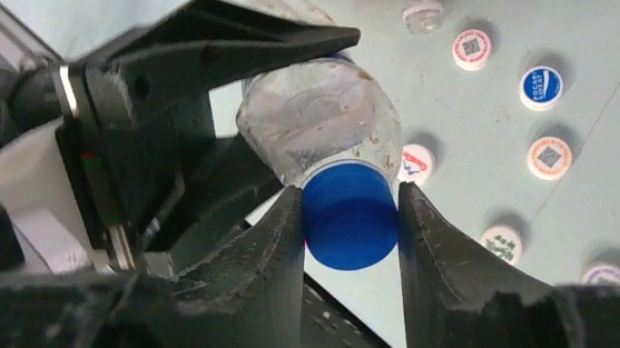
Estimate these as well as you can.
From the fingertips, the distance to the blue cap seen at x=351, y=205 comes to twenty millimetres.
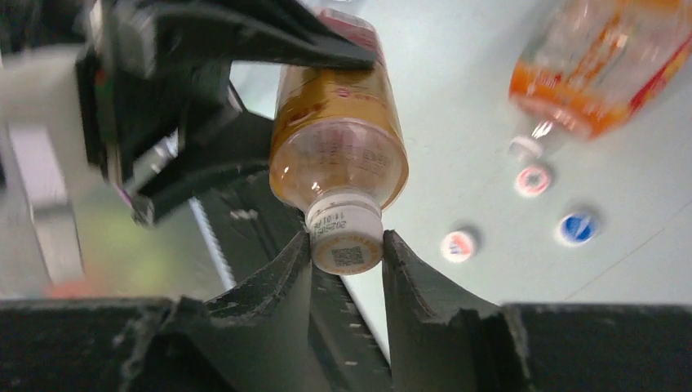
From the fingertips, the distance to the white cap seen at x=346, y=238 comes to twenty-two millimetres.
